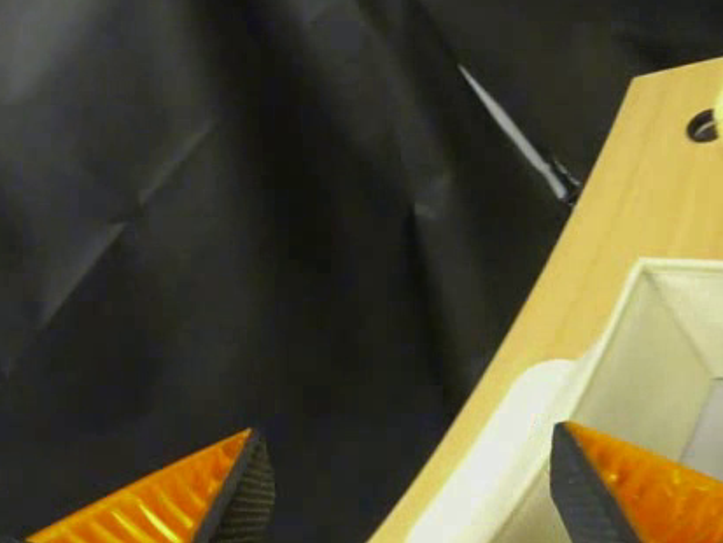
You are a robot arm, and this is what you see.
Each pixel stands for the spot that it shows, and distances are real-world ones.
distance from pixel (x=42, y=452) to pixel (x=130, y=226) is roughly 42.4 cm
The camera sees pixel (x=585, y=232) at a depth of 64.1 cm.
The distance between the camera and pixel (x=42, y=452) comes out to 73.7 cm.
The photo places pixel (x=352, y=521) at a depth of 94.5 cm.
In camera coordinates, pixel (x=130, y=226) has a depth of 76.5 cm.
